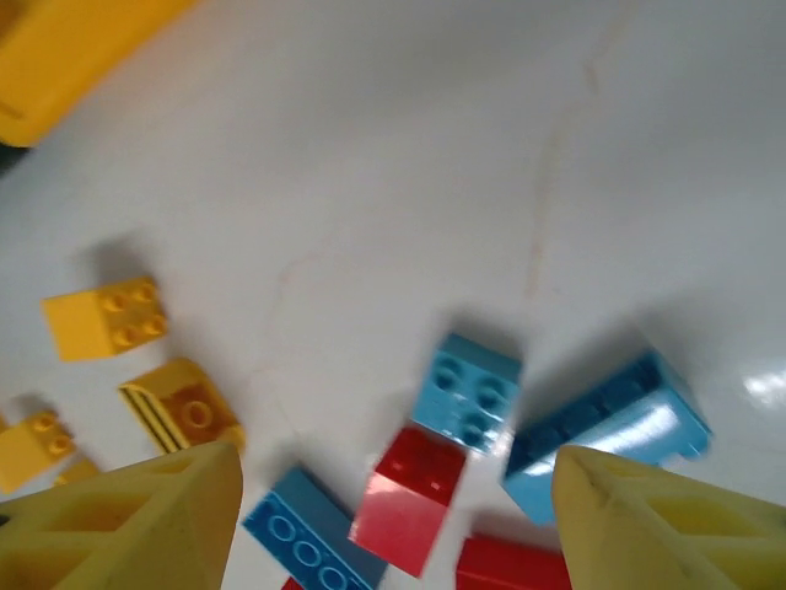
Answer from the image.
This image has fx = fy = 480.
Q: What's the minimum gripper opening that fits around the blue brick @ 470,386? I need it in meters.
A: Around 0.030 m, I'd say.
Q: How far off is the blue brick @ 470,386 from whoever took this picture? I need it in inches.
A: Depth: 6.7 in.
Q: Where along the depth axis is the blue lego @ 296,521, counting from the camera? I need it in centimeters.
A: About 21.6 cm from the camera.
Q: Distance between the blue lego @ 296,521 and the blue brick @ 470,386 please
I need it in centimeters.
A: 10.9 cm
